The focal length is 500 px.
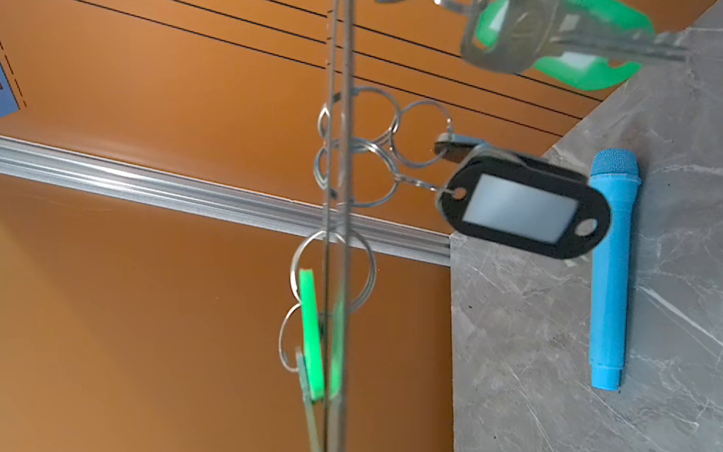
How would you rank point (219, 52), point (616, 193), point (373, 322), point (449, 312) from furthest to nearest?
point (449, 312) → point (373, 322) → point (219, 52) → point (616, 193)

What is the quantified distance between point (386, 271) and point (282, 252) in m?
0.196

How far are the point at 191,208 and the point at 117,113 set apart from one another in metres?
0.201

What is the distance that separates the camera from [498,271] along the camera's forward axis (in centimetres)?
79.0

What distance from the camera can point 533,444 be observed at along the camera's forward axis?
638 mm

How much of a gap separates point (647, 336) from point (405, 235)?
0.490 meters

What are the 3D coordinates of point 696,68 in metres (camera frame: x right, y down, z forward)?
(0.328, -0.146, 0.516)

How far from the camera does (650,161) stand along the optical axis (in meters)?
0.548

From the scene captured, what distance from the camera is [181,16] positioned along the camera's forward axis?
553mm

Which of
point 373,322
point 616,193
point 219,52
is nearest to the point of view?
point 616,193

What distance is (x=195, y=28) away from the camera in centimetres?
56.6

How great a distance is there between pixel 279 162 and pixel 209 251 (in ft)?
0.640

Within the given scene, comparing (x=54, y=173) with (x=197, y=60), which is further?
(x=54, y=173)

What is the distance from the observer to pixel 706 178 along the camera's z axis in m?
0.482

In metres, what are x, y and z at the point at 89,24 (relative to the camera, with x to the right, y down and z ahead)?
(-0.324, -0.225, 0.566)

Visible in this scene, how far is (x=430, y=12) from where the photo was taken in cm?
53.6

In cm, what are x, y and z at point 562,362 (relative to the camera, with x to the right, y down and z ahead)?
(23.8, 15.2, 61.6)

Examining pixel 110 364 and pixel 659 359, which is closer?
pixel 659 359

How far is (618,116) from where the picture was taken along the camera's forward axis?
60.4 cm

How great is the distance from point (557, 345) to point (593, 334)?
102 mm

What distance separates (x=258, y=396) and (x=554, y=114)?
0.579m

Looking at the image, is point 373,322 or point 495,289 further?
point 373,322

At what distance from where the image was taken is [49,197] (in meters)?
0.790
